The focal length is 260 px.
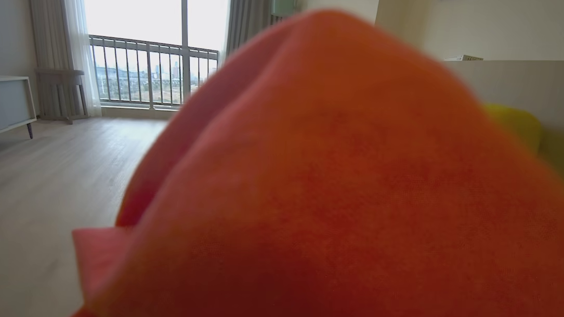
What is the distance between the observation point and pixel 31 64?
2700mm

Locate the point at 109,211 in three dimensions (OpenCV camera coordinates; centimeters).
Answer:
(-81.7, 25.3, 122.8)

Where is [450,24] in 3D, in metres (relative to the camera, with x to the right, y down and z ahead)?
(1.224, -0.971, 1.799)

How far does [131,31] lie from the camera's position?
3.32 m

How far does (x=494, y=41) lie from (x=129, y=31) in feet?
12.58

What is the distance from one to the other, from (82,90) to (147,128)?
94.9cm

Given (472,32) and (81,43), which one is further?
(81,43)

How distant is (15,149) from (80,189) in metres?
1.02

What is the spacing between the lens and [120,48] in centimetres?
332.6

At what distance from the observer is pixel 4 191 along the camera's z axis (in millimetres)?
1311

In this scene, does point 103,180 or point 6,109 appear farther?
point 6,109

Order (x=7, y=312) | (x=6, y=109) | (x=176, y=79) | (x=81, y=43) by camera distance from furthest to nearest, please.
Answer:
1. (x=176, y=79)
2. (x=81, y=43)
3. (x=6, y=109)
4. (x=7, y=312)

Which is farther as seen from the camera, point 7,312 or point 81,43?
point 81,43

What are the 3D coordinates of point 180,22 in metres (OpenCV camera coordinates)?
(-1.357, -1.825, 3.479)

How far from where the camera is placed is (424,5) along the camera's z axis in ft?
6.54

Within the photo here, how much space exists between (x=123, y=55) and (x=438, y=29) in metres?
3.57

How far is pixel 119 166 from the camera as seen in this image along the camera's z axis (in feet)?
5.76

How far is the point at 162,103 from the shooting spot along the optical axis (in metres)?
3.67

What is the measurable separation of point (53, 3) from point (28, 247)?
3.07m

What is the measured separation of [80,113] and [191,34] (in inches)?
66.40

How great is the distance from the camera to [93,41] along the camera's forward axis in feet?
10.51

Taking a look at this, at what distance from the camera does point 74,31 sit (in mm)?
2897

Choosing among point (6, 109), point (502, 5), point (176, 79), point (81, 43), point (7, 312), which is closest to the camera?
point (7, 312)
